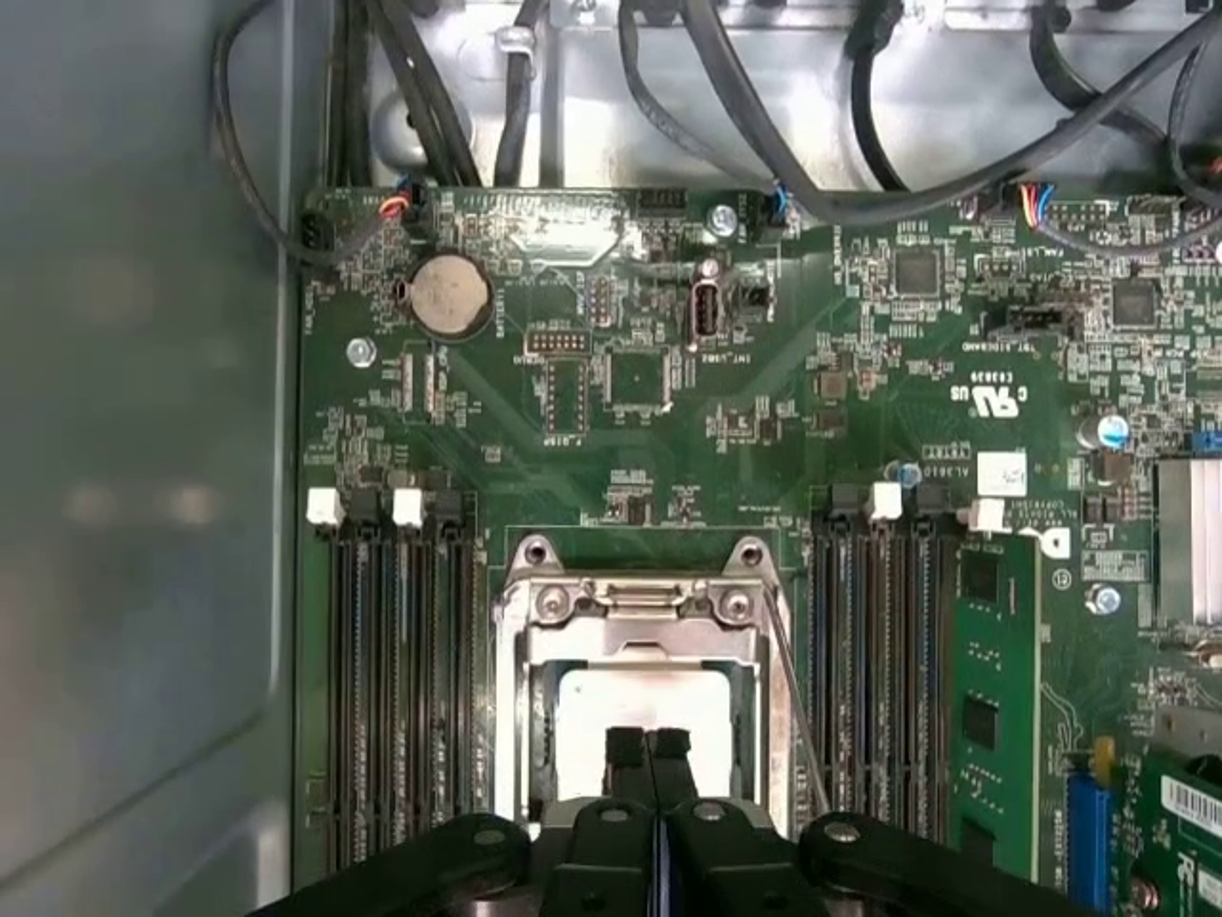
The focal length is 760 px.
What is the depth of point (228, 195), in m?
0.165
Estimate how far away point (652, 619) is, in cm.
19.0
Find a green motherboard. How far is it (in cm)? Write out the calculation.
Position in the image: (957, 415)
Opposite edges: (300, 530), (1206, 560)
Apparent size = √((1206 - 300)² + (560 - 530)²) = 906 px
Real size ≈ 22.8 cm
Depth = focal length · real size / apparent size = 760 · 22.8 / 906 = 19.1 cm
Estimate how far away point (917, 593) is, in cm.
19.2
